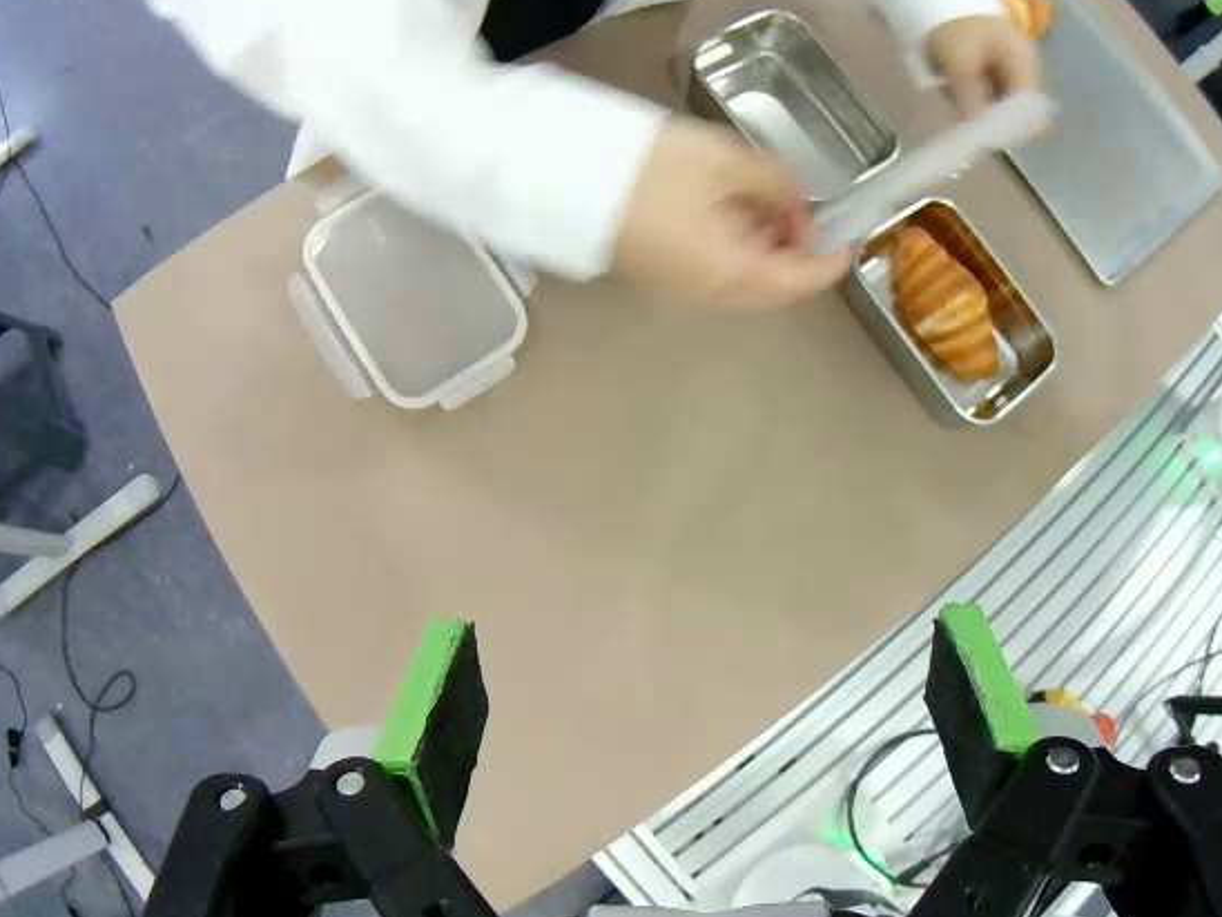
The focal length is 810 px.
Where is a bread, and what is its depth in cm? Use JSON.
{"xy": [942, 302], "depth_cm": 66.1}
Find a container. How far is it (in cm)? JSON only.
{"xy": [953, 398], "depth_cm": 63.0}
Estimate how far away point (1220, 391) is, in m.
0.920
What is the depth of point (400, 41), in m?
0.357
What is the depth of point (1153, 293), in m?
0.770
